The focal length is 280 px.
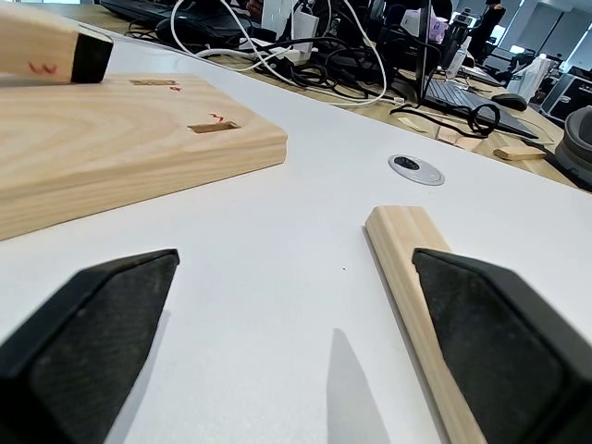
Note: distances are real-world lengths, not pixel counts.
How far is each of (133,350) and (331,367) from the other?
78 mm

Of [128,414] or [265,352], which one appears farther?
[265,352]

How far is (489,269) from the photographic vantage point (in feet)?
0.22

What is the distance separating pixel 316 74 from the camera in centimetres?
50.6

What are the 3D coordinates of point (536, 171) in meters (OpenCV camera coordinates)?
(0.357, -0.098, 0.413)

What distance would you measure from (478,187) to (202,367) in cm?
31.0

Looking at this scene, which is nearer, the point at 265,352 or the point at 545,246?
the point at 265,352

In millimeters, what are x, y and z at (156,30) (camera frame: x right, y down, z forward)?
(-228, -343, 462)

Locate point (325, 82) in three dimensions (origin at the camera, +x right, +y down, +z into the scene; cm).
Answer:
(5.1, -26.6, 48.1)

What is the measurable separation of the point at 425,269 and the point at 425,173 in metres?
0.23

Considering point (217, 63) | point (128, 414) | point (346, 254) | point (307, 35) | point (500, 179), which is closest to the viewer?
point (128, 414)

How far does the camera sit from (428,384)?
0.12 metres

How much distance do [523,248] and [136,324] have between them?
0.27 m

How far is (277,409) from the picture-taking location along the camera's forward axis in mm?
104

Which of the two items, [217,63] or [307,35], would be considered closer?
[217,63]

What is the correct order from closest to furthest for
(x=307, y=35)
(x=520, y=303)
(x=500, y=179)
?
(x=520, y=303)
(x=500, y=179)
(x=307, y=35)

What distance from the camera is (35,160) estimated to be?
13.2cm

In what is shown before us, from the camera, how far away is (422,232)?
0.17 metres

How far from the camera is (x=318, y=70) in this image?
521 mm

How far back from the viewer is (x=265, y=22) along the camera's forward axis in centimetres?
58.8

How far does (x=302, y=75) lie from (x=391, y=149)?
0.25m

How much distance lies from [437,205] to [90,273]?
25.0 cm

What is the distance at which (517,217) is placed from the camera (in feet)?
0.86
